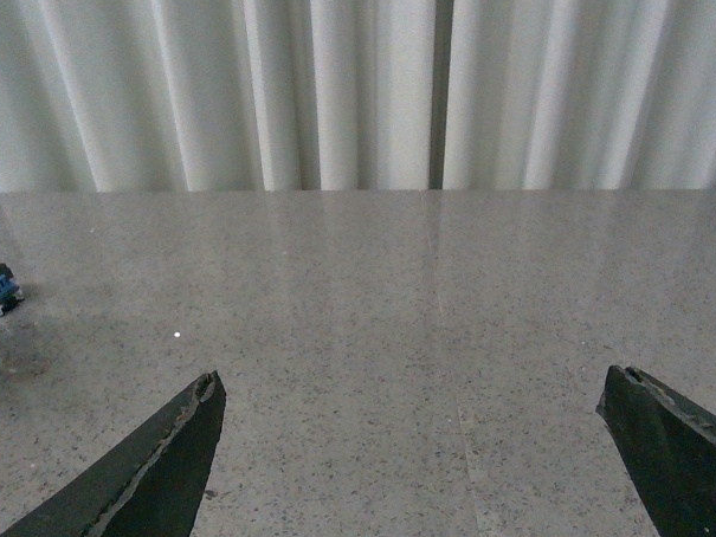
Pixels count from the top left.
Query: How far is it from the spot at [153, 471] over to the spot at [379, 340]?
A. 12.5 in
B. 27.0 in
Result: A
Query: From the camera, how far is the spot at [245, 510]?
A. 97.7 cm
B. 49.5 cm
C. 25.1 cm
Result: C
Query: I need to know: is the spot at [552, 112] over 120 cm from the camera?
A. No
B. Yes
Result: A
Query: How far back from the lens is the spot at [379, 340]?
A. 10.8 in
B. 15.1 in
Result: B
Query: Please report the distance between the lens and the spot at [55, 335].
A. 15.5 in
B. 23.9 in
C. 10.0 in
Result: A
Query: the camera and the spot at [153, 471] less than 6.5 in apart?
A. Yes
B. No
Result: A
